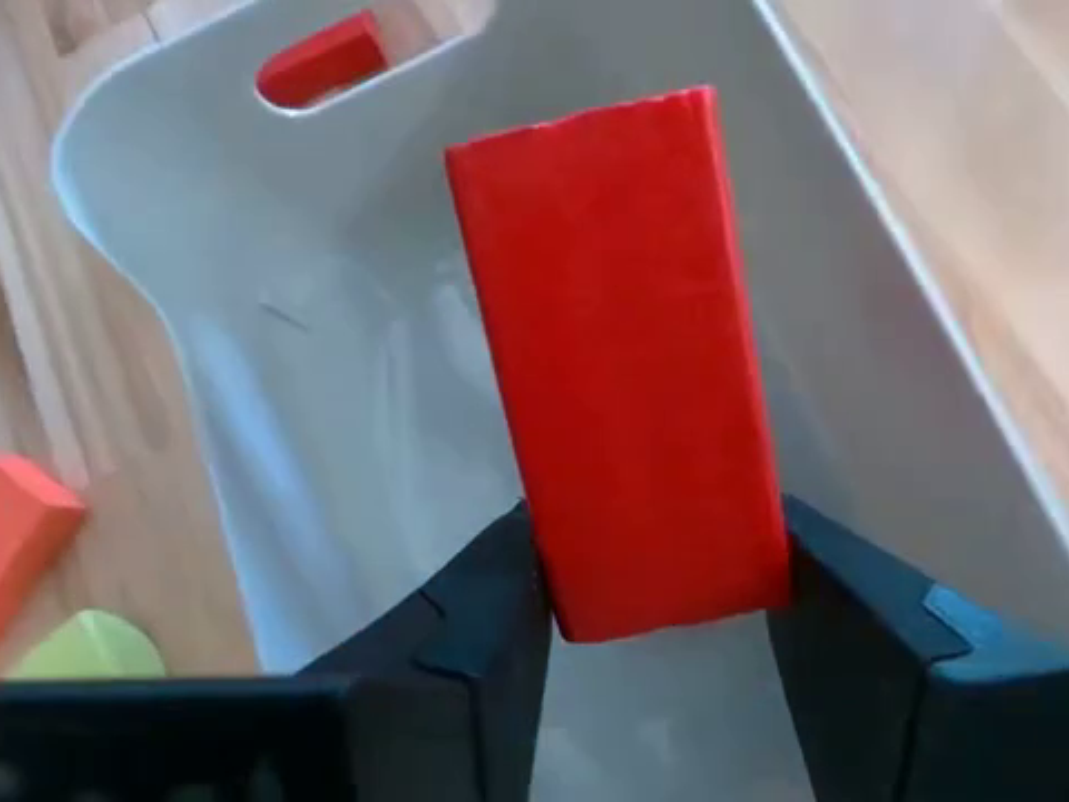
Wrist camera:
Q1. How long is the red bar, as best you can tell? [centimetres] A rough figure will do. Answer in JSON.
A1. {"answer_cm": 6}

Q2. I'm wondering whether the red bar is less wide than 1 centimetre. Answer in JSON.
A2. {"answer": false}

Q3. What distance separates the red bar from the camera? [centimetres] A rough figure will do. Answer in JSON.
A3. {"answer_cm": 8}

